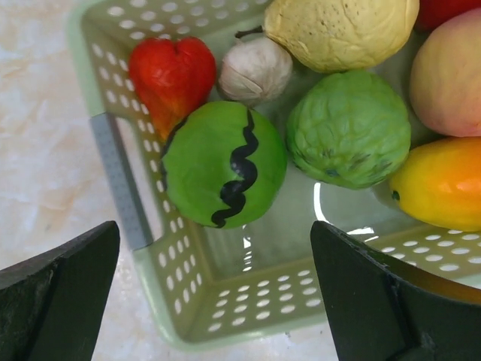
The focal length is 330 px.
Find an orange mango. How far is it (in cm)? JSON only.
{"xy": [465, 184], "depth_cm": 18.5}
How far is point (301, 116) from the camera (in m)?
0.190
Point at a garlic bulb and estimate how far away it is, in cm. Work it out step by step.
Location: (257, 62)
Edge pixels: (225, 56), (284, 86)
Apparent size = sqrt((284 - 225)^2 + (86 - 56)^2) = 66 px
True size: about 4.4 cm
Distance from the camera = focal length * true size / apparent size = 330 * 4.4 / 66 = 22.0 cm
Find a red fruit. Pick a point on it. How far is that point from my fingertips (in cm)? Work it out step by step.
Where the fingertips would meet: pixel (214, 227), depth: about 14.9 cm
Red fruit: pixel (173, 67), depth: about 20.4 cm
Forward = object depth - fingertip depth = 20.4 - 14.9 = 5.5 cm
Right of the fingertips: about -2.8 cm
Down from the fingertips: about -9.3 cm
Total distance = sqrt(forward^2 + right^2 + down^2) = sqrt(5.5^2 + (-2.8)^2 + (-9.3)^2) = 11.2 cm
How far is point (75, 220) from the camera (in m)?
0.281
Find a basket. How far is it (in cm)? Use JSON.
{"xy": [228, 280], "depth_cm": 25.6}
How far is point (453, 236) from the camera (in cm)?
20.2
